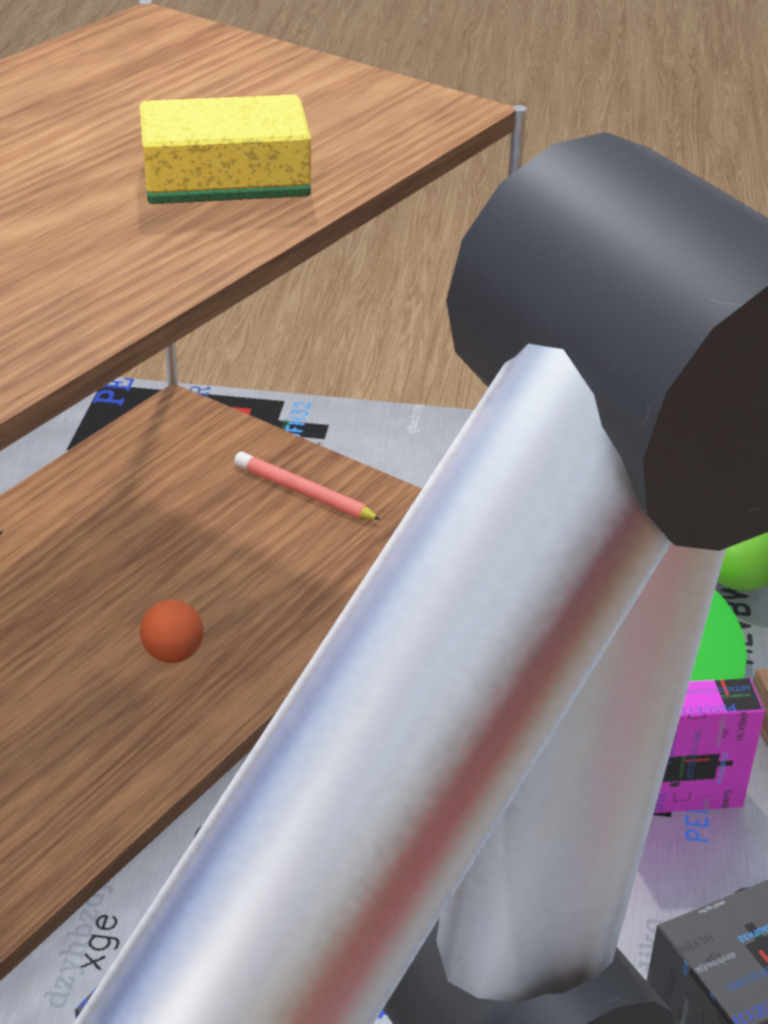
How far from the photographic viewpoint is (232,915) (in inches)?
16.02

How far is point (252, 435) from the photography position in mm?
1217

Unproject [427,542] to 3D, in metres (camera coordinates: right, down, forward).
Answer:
(0.012, 0.008, 0.432)

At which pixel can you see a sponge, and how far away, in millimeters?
(225, 149), 831 millimeters

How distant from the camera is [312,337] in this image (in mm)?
2541

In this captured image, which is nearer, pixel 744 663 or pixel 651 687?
pixel 651 687

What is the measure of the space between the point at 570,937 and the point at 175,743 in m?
0.435

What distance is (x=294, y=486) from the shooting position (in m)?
1.153

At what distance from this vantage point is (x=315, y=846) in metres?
0.408

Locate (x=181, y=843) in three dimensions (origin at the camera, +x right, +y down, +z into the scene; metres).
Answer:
(-0.115, 0.189, 0.909)

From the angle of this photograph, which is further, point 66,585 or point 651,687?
point 66,585

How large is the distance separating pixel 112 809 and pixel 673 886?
320 mm

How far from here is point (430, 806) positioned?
0.413 m

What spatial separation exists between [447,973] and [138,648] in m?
0.467

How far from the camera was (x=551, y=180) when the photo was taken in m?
0.460

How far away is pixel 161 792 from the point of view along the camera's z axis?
3.028ft

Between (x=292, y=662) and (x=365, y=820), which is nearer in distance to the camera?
(x=365, y=820)

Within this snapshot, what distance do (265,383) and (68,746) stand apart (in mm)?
1517
